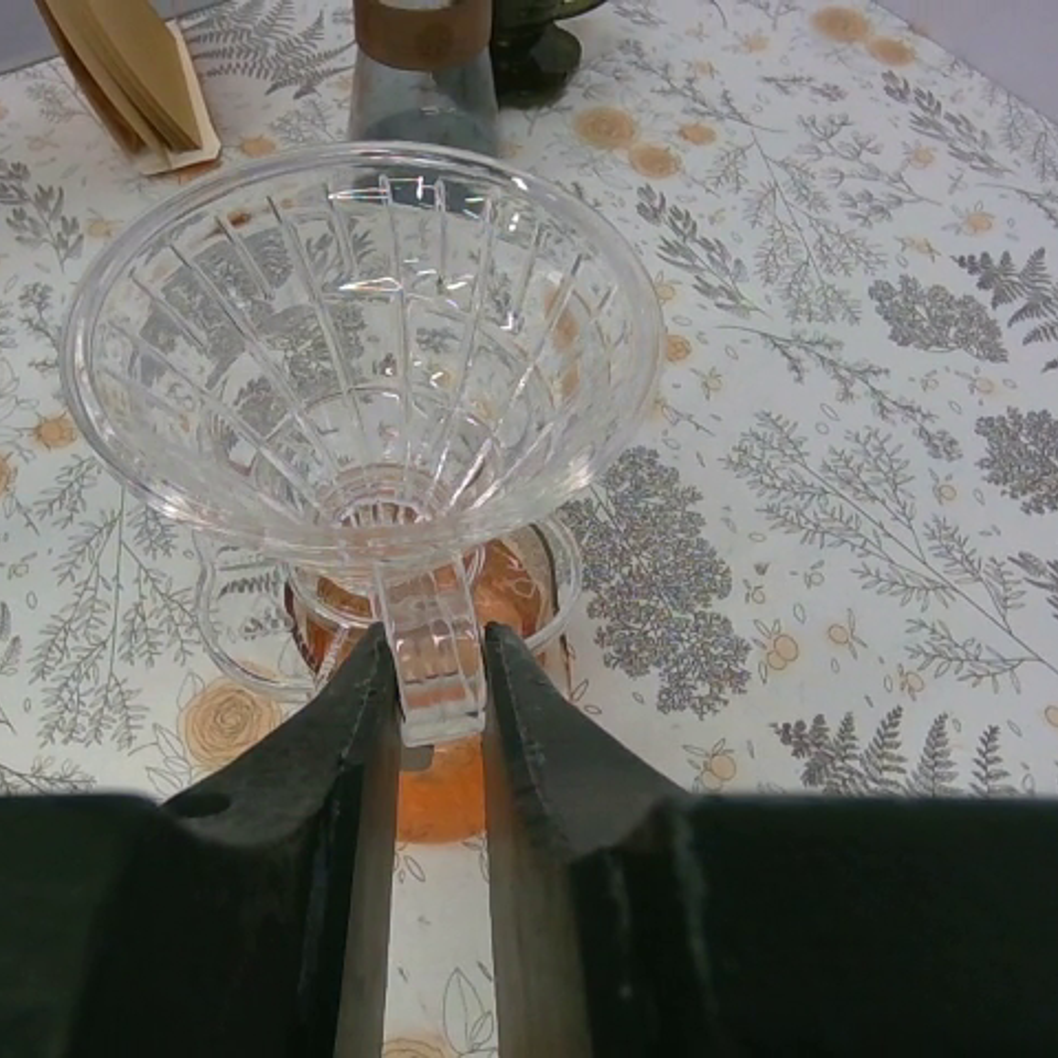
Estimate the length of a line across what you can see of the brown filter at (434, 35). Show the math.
Real size ≈ 6.6 cm
Edge pixels: (355, 35), (488, 35)
Size in pixels = 488 − 355 = 133 px
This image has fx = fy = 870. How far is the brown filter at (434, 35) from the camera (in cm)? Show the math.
Depth = focal length × real size ÷ size in pixels = 870 × 6.6 ÷ 133 = 43.2 cm
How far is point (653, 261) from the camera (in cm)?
46.7
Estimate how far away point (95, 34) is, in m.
0.453
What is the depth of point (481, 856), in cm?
31.8
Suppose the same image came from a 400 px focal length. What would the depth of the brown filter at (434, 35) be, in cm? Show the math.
Depth = focal length × real size ÷ size in pixels = 400 × 6.6 ÷ 133 = 19.8 cm
